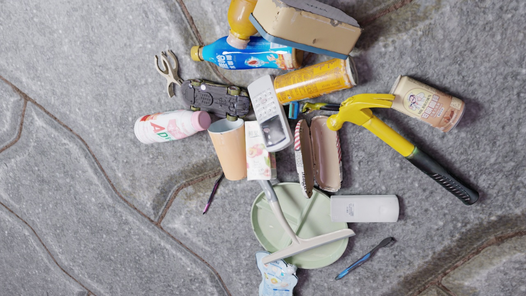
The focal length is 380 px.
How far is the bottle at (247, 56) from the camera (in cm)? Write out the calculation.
Edge pixels: (190, 52), (303, 52)
True size ≈ 21.4 cm
Size in the image = 303 - 190 = 113 px
Depth = focal length × true size / size in the image = 380 × 21.4 / 113 = 72.0 cm
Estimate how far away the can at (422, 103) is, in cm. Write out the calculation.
Edge pixels: (391, 87), (460, 119)
True size ≈ 12.8 cm
Size in the image = √((460 - 391)² + (119 - 87)²) = 76 px
Depth = focal length × true size / size in the image = 380 × 12.8 / 76 = 64.0 cm
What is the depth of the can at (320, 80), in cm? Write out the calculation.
Edge pixels: (275, 91), (356, 69)
True size ≈ 15.4 cm
Size in the image = √((356 - 275)² + (91 - 69)²) = 84 px
Depth = focal length × true size / size in the image = 380 × 15.4 / 84 = 69.7 cm
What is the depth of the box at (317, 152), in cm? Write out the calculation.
Edge pixels: (317, 115), (327, 191)
True size ≈ 15.0 cm
Size in the image = √((327 - 317)² + (191 - 115)²) = 77 px
Depth = focal length × true size / size in the image = 380 × 15.0 / 77 = 74.0 cm
